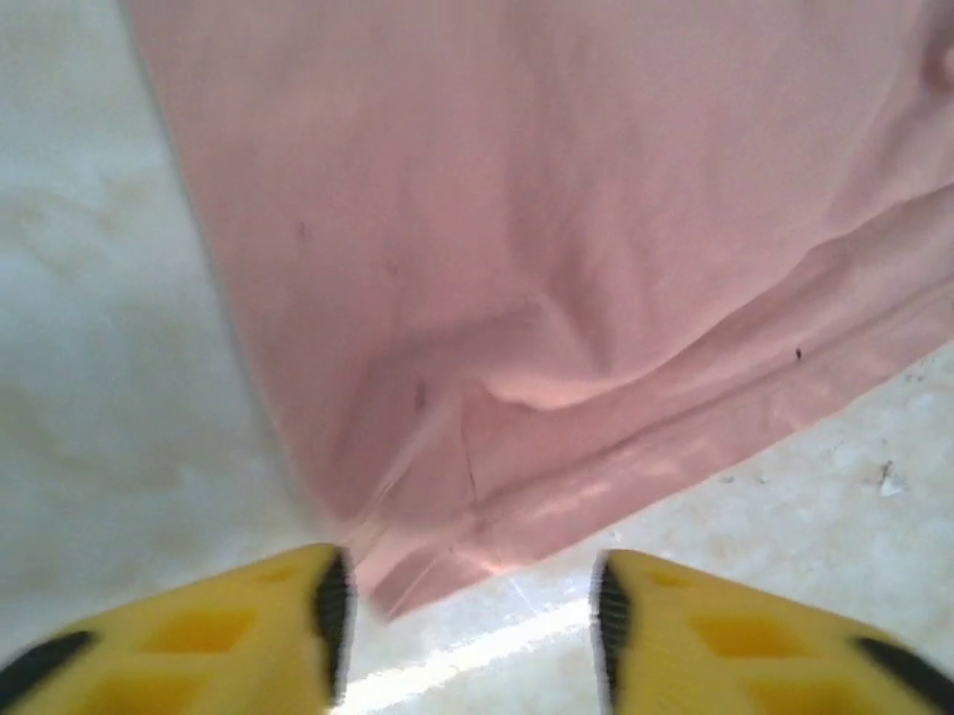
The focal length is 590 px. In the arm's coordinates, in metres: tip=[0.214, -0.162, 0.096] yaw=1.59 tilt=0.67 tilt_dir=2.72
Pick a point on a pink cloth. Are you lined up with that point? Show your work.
Pink cloth: at (534, 245)
Going straight down, the gripper lands at: (379, 515)
Offset right in the image ≈ 0.050 m
Offset up in the image ≈ 0.087 m
Image right, in the arm's axes = (cos(yaw), sin(yaw)) = (cos(1.59), sin(1.59)) = (-0.019, 1.000)
Image up, in the arm's axes = (-sin(yaw), cos(yaw)) = (-1.000, -0.019)
Move = offset right · image right + offset up · image up = 0.050 · (-0.019, 1.000) + 0.087 · (-1.000, -0.019) = (-0.088, 0.048) m
Goal = tip + move = (0.214, -0.162) + (-0.088, 0.048) = (0.126, -0.114) m
Length of the move = √((-0.088)² + 0.048²) = 0.100 m
Lined up (within 0.02 m)? 0.100 ≥ 0.02, so no
